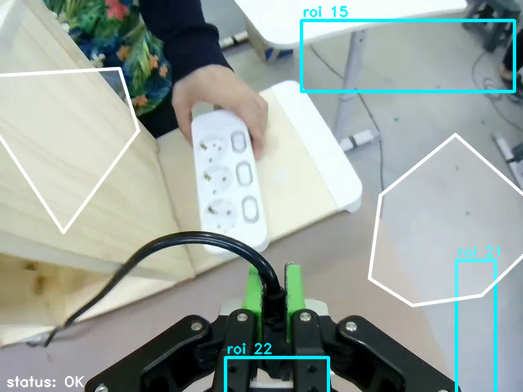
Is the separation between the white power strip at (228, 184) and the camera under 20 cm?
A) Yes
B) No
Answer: B
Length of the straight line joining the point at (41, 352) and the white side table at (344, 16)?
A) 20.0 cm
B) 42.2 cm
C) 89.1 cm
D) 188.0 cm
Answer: C
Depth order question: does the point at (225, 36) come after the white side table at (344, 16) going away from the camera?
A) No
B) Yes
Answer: B
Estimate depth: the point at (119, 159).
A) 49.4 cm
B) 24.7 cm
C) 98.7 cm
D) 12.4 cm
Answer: B
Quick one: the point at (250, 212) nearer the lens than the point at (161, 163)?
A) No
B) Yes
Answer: B
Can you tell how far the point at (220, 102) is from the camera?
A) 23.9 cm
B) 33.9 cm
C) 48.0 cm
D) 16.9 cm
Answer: B
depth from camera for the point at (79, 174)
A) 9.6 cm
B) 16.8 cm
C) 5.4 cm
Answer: B
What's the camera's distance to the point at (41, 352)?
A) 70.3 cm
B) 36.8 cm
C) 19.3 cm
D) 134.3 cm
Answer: B
